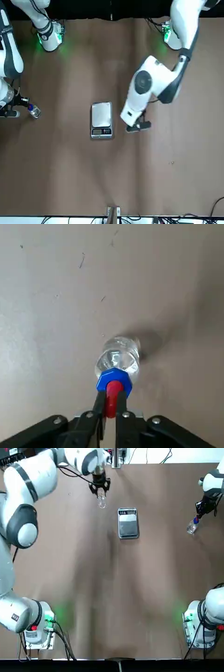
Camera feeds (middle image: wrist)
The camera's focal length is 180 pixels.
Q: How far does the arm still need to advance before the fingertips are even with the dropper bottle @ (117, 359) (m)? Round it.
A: 0.06 meters.
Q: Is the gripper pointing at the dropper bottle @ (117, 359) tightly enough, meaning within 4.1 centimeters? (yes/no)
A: Yes.
